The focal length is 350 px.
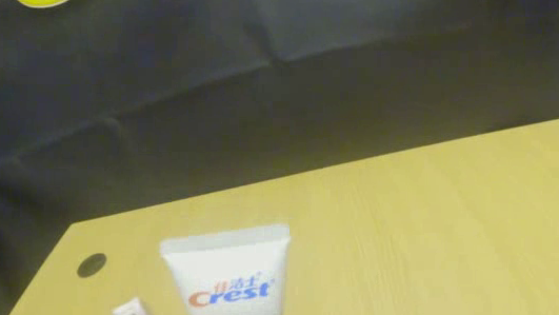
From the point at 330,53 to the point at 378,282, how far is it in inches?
13.91

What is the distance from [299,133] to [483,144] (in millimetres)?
292

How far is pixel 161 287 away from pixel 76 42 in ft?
1.58

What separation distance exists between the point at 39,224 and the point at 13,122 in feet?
0.89

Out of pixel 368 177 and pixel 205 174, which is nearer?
pixel 368 177

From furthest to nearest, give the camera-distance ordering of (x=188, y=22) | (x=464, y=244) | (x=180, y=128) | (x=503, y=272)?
1. (x=180, y=128)
2. (x=188, y=22)
3. (x=464, y=244)
4. (x=503, y=272)

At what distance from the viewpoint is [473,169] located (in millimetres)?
423

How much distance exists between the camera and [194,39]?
1.623ft

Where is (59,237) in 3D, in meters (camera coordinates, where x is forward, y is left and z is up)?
(0.656, 0.498, -0.187)

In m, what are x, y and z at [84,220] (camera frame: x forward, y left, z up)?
(0.679, 0.434, -0.145)

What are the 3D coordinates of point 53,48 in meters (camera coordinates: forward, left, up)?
(0.509, 0.389, 0.250)

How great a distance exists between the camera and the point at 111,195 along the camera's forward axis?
640mm

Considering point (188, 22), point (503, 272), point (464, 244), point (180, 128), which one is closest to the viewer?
point (503, 272)

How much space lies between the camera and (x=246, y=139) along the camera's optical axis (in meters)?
0.56

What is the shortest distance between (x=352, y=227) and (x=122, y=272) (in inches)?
12.37

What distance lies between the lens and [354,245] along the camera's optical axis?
357 mm

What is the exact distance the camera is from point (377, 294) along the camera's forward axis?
282 mm

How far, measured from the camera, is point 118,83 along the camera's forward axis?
0.54 meters

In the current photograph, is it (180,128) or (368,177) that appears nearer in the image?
(368,177)

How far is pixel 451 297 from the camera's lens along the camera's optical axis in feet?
0.82

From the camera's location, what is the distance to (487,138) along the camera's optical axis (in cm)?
48.7

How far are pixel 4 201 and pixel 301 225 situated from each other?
2.114 feet

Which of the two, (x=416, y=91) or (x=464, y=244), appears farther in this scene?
(x=416, y=91)
